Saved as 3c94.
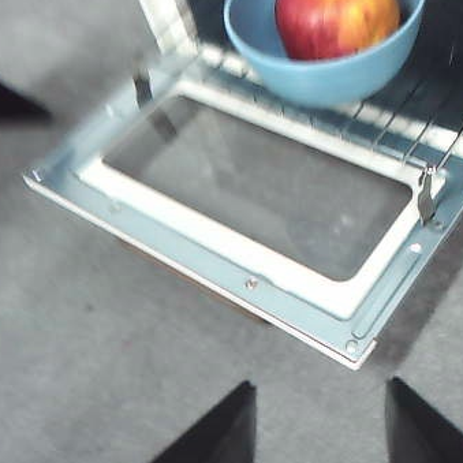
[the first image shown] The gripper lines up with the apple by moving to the right.
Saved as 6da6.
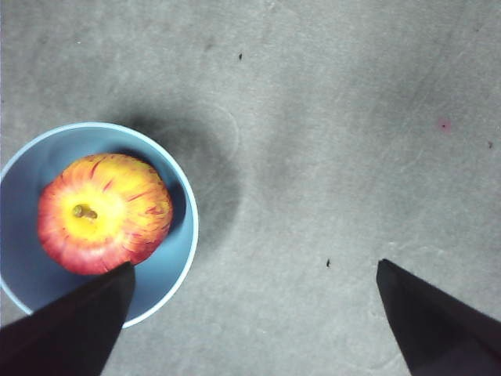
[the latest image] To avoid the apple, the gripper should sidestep right.
